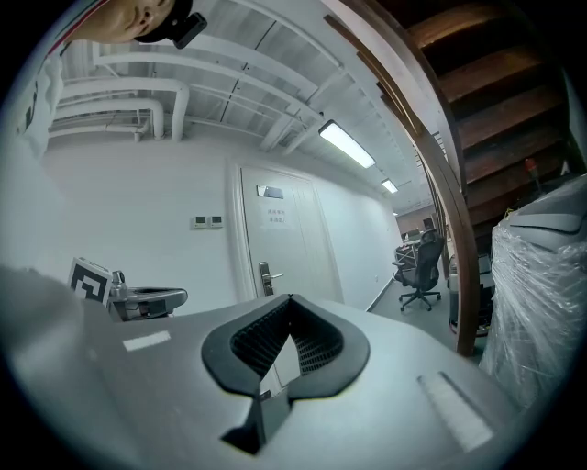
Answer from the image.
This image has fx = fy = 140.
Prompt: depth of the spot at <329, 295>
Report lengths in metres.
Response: 1.333 metres

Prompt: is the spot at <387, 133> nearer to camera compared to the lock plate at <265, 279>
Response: No

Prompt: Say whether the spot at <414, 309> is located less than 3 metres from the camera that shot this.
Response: Yes

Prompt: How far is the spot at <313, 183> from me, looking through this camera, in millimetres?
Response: 1668 millimetres

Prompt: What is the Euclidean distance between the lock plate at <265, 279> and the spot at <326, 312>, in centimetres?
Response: 98.7 centimetres

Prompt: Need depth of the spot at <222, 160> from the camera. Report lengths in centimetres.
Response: 103.1 centimetres

